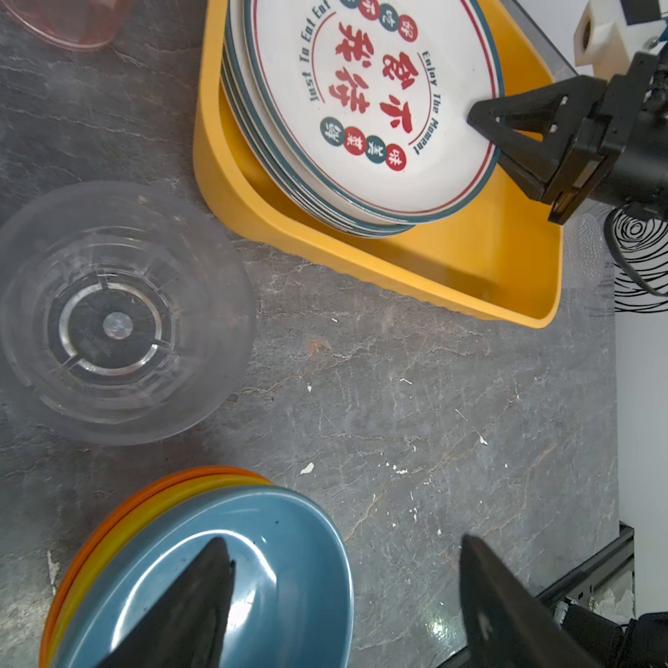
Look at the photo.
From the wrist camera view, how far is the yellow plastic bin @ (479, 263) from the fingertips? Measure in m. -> 0.366 m
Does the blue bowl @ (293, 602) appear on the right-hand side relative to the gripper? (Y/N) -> N
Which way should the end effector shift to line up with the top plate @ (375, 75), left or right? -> Right
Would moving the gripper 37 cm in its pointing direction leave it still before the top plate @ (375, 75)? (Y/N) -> N
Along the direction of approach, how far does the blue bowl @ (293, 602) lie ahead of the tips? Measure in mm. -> 52 mm
